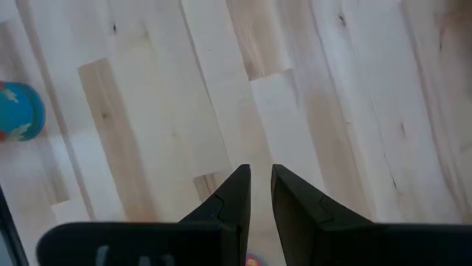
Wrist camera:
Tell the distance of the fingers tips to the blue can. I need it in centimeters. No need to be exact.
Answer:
28
